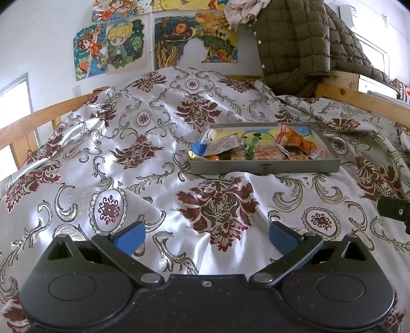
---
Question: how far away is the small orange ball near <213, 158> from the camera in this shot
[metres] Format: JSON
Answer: {"estimate_m": 0.441}

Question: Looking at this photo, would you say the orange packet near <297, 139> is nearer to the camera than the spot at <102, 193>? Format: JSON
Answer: {"estimate": false}

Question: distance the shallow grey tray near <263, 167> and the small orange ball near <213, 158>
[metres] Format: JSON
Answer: {"estimate_m": 0.117}

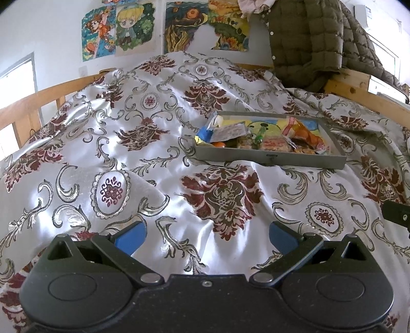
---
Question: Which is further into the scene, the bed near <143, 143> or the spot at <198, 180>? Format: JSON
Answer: {"estimate": "bed near <143, 143>"}

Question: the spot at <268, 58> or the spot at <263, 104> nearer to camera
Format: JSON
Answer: {"estimate": "spot at <263, 104>"}

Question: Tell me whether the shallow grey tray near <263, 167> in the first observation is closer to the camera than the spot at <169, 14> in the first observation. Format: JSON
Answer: {"estimate": true}

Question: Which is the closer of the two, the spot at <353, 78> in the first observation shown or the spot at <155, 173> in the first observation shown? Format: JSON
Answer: {"estimate": "spot at <155, 173> in the first observation shown"}

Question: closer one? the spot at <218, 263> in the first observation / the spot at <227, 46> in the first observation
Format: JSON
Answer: {"estimate": "spot at <218, 263> in the first observation"}

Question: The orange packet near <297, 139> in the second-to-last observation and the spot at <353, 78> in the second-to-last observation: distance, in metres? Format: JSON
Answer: {"estimate_m": 0.435}

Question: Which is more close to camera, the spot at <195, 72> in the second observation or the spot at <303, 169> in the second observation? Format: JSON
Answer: {"estimate": "spot at <303, 169> in the second observation"}

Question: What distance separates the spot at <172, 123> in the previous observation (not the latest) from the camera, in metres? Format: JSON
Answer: {"estimate_m": 0.625}

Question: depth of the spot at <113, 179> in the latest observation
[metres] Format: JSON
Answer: {"estimate_m": 0.273}

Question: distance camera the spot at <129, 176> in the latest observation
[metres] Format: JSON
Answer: {"estimate_m": 0.286}

